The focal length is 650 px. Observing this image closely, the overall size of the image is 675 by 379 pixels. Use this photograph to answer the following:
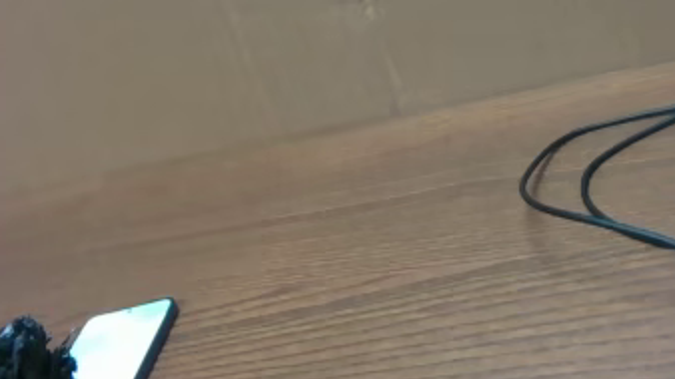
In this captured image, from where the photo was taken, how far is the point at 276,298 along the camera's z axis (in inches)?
18.26

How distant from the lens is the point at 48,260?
653mm

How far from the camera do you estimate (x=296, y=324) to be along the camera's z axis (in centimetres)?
43.2

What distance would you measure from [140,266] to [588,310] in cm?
38.0

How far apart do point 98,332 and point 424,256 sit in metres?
0.242

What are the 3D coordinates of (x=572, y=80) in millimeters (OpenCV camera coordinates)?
(220, -102, 585)

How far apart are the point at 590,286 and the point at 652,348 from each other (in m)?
0.056

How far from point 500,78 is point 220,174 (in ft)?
0.987

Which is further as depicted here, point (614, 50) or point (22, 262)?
point (22, 262)

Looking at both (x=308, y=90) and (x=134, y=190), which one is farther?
(x=134, y=190)

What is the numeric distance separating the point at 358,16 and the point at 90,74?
1.058 ft

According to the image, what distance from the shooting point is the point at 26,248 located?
69.8 centimetres

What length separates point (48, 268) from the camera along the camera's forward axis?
635 mm

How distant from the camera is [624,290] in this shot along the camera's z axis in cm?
35.0

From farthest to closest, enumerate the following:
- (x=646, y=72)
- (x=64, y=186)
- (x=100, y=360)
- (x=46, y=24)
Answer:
(x=64, y=186), (x=46, y=24), (x=646, y=72), (x=100, y=360)

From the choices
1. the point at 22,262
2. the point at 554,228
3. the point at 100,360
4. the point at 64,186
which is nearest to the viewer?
the point at 554,228

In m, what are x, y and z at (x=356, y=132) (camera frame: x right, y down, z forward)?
(0.020, -0.058, 0.653)

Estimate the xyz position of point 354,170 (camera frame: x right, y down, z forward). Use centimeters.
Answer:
(1.6, -1.8, 58.6)

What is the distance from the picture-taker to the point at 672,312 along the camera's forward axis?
325mm

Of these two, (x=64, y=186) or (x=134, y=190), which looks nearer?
(x=134, y=190)

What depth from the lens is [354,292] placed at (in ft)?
1.437

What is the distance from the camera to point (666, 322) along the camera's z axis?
32.2cm

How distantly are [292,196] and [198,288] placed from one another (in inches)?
4.77
